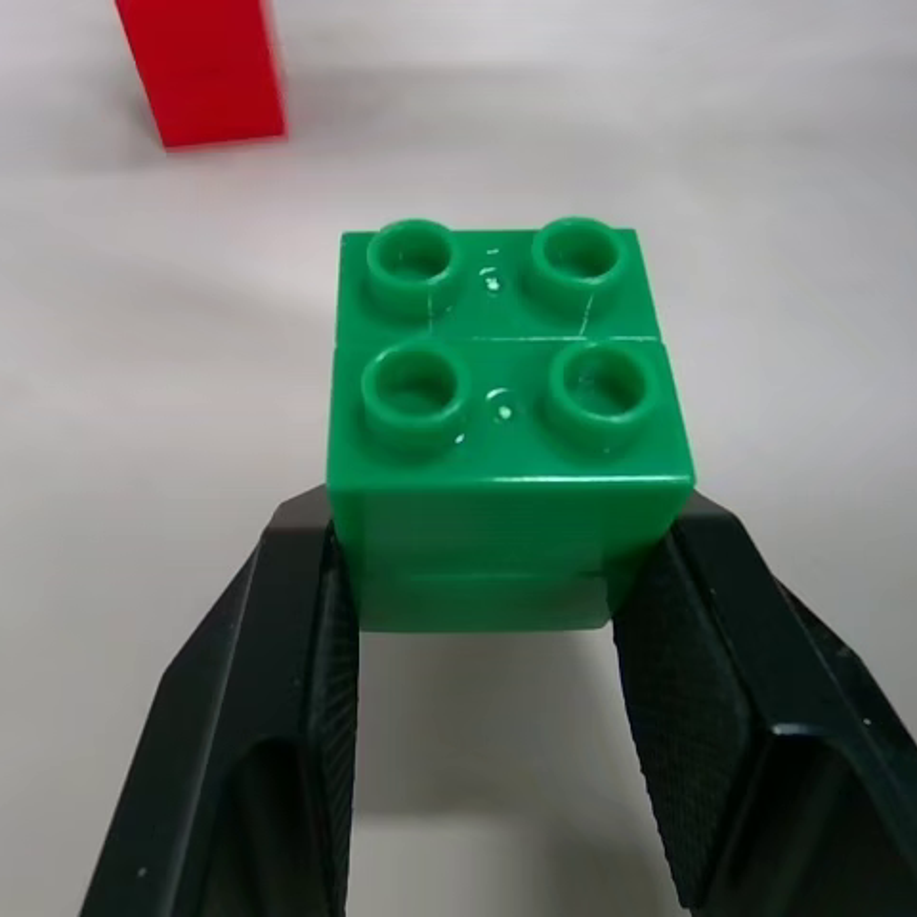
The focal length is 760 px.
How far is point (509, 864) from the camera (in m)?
0.078
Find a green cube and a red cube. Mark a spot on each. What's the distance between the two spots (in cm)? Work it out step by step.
Green cube: at (509, 430), depth ~ 7.0 cm
Red cube: at (203, 71), depth ~ 16.7 cm
Offset in the image plane ~ 10.0 cm
Depth offset = 16.7 - 7.0 = 9.7 cm
Total distance = sqrt(offset in the image plane**2 + depth offset**2) = sqrt(10.0**2 + 9.7**2) = 13.9 cm
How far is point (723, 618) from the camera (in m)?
0.066
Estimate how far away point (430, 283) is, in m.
0.074
